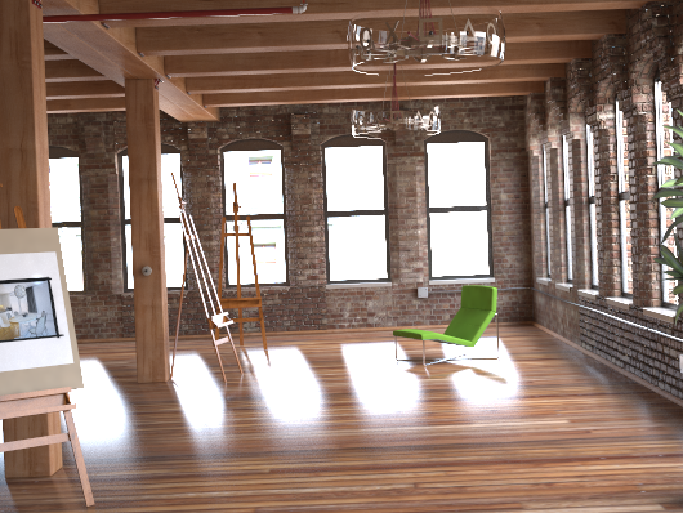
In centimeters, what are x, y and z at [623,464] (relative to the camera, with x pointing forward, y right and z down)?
(687, 170, 126)

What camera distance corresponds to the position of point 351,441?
315 inches

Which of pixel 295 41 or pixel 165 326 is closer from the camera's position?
pixel 295 41

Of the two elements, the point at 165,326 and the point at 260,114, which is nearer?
the point at 165,326

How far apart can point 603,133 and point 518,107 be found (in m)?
4.91

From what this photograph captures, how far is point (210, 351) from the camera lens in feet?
47.7

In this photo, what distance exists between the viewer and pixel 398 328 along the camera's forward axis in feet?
54.0

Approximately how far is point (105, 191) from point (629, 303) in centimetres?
859

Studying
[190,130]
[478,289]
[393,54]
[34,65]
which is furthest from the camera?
[190,130]

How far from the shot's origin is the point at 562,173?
14365mm

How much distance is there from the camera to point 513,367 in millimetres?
11610

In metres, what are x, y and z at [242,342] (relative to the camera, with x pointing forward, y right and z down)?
(14.98, -1.29, 1.12)

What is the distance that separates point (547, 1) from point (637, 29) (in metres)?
1.43

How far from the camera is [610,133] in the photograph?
1142 centimetres

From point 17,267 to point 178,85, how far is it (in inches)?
249

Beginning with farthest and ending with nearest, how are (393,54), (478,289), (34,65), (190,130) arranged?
(190,130), (478,289), (34,65), (393,54)

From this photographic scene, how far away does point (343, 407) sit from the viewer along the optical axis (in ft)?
31.2

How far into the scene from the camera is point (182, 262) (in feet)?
54.6

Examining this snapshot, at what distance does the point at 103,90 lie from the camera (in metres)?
13.1

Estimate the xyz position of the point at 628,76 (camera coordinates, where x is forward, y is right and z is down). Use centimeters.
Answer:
(1004, 254, -159)

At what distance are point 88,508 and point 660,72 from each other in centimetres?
553

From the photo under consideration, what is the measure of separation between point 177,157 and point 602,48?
797 centimetres
